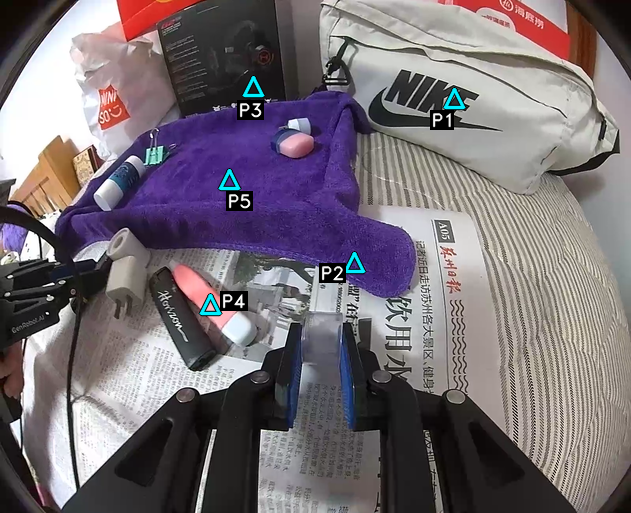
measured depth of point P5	21 cm
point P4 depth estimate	13 cm
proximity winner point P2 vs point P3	point P2
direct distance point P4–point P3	36 cm
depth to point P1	16 cm
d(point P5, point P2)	16 cm
